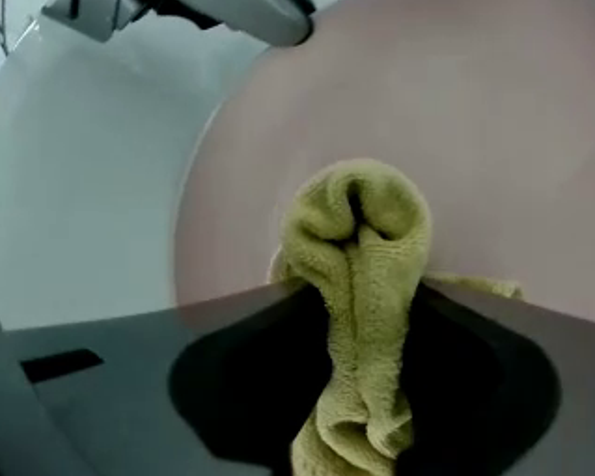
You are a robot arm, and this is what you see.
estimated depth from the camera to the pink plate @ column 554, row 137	8.8 cm
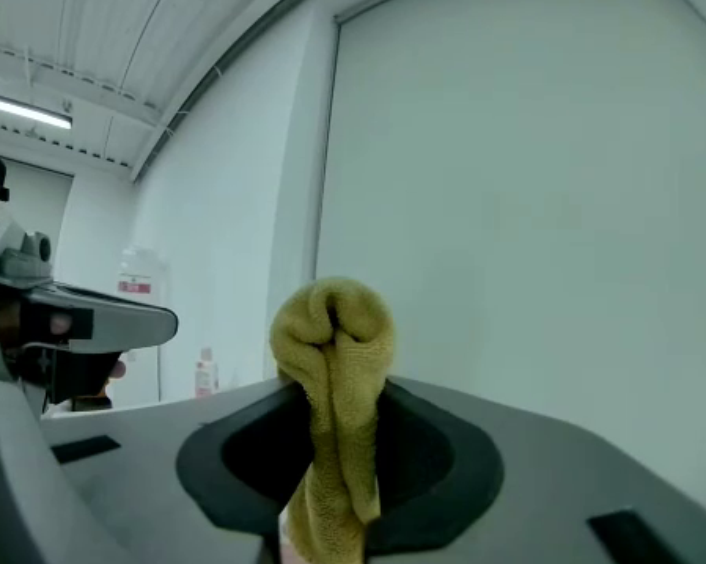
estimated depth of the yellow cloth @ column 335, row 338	9.3 cm
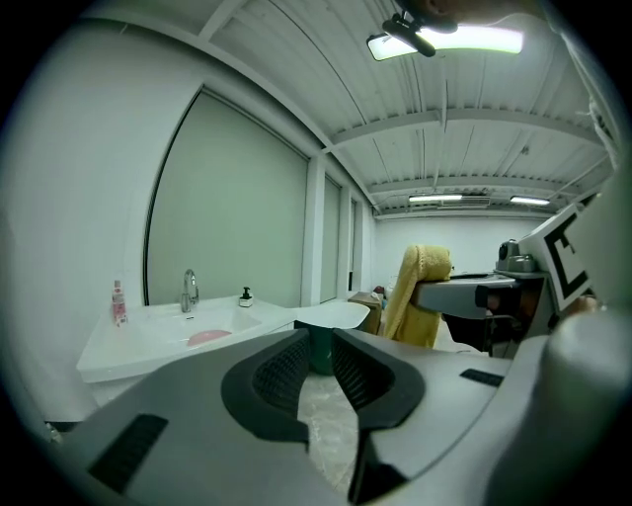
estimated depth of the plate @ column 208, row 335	69.6 cm
